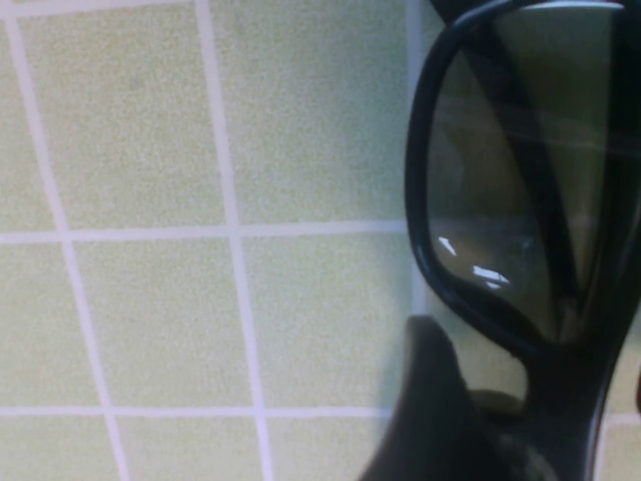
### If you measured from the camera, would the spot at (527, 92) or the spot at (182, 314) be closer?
The spot at (527, 92)

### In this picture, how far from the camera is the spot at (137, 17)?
12.7 cm

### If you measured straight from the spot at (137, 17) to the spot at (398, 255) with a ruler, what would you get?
7.6 cm

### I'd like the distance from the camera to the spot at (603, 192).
12.2 cm

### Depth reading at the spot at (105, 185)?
14.1 cm

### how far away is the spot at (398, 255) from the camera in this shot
14.3 cm

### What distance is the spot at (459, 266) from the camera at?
13.6 cm

